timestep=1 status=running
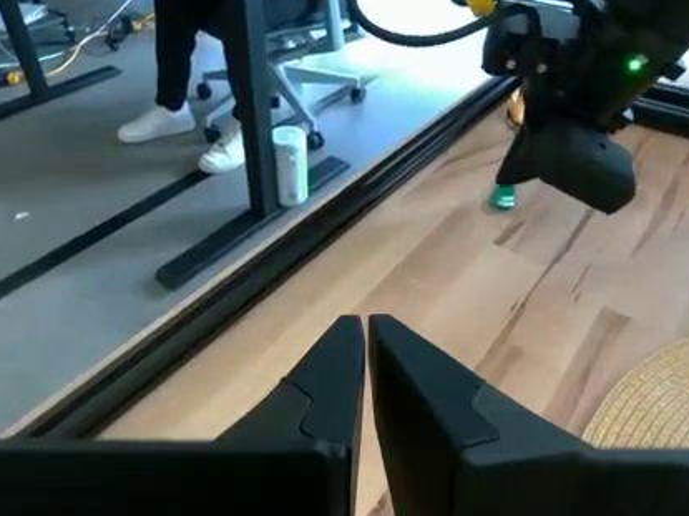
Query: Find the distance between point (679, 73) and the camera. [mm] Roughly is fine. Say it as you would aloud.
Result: Three hundred thirty-six millimetres
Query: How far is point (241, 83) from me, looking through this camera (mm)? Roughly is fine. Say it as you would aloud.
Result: One thousand three hundred twenty-seven millimetres
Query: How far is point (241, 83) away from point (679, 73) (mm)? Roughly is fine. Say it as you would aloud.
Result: One thousand one hundred forty-one millimetres
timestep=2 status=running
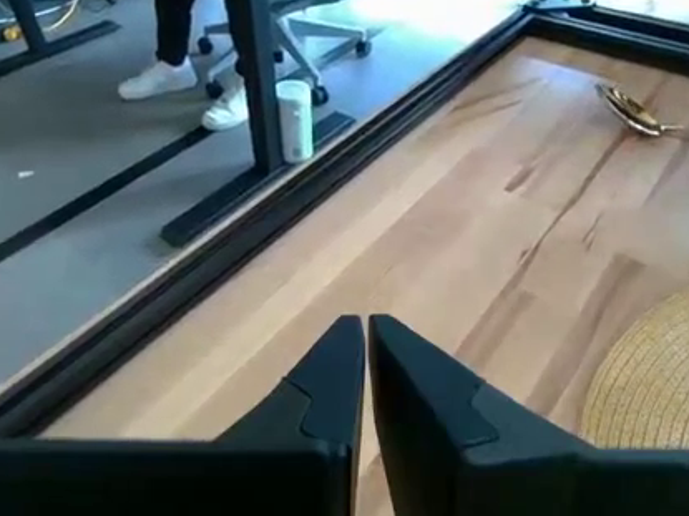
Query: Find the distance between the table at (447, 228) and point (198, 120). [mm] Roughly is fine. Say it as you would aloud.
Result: One thousand six hundred seven millimetres
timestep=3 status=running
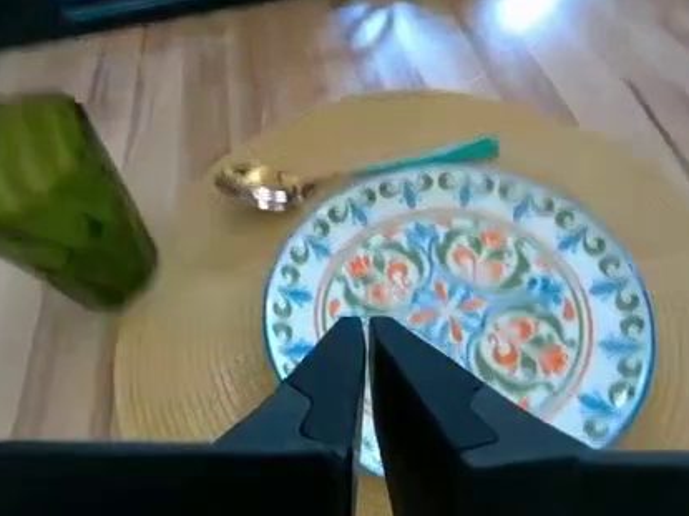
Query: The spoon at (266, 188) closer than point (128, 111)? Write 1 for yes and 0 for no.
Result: 1
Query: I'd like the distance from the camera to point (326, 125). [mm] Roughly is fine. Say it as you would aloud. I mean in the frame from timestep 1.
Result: Two thousand thirty-four millimetres
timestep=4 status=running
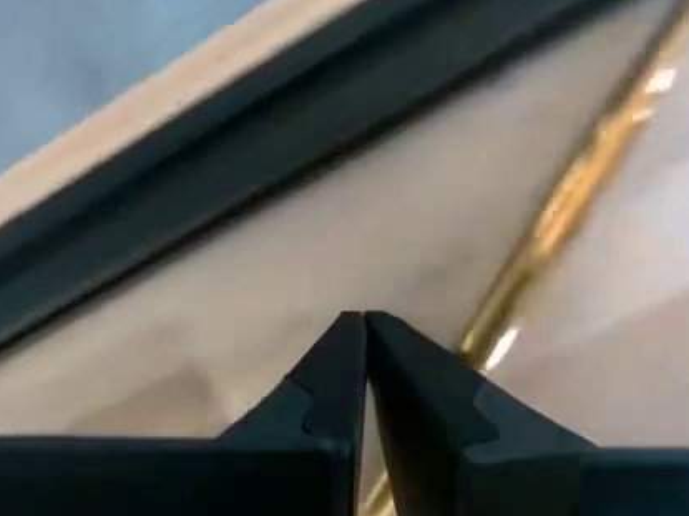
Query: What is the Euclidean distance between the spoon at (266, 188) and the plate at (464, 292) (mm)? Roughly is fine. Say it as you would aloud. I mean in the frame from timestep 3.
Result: One hundred forty-five millimetres
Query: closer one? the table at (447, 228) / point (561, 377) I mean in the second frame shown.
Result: Point (561, 377)
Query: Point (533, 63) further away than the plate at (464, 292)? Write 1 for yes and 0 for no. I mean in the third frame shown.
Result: 1
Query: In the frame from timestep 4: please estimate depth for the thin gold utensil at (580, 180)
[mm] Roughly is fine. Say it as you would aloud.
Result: Ninety-nine millimetres
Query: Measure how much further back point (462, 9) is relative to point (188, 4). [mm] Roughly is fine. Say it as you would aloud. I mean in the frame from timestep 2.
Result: Seven hundred eight millimetres
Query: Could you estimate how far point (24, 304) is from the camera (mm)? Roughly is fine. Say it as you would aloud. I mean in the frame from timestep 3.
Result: Three hundred thirty-eight millimetres
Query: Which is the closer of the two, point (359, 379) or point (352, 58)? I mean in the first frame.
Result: Point (359, 379)
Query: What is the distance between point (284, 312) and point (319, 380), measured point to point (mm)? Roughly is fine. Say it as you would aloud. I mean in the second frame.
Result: Two hundred fifty-three millimetres
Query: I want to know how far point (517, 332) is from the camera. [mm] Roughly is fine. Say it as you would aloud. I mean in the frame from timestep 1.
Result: Three hundred fifty-four millimetres
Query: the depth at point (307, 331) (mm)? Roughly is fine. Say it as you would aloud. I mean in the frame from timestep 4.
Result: One hundred seven millimetres
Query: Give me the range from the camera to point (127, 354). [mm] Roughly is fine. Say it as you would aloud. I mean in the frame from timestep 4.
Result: One hundred thirteen millimetres
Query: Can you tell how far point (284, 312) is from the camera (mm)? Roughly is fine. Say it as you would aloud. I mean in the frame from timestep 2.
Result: Three hundred twenty-six millimetres
